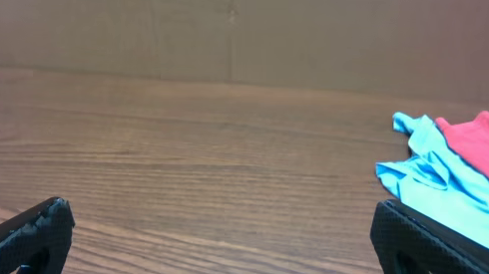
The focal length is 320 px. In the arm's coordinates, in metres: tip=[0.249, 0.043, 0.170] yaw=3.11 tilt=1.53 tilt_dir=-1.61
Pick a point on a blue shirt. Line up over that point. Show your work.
Blue shirt: at (434, 181)
Going straight down, the gripper lands: below the image
Gap right in the image ≈ 0.239 m
Gap up in the image ≈ 0.215 m
Image right, in the arm's axes = (cos(yaw), sin(yaw)) = (cos(3.11), sin(3.11)) = (-1.000, 0.032)
Image up, in the arm's axes = (-sin(yaw), cos(yaw)) = (-0.032, -1.000)
Move = gap right * image right + gap up * image up = 0.239 * (-1.000, 0.032) + 0.215 * (-0.032, -1.000) = (-0.246, -0.207) m
New position = tip + move = (0.249, 0.043) + (-0.246, -0.207) = (0.003, -0.164) m
Distance to move = sqrt((-0.246)^2 + (-0.207)^2) = 0.322 m
Already lined up (within 0.02 m)? 0.322 >= 0.02, so no
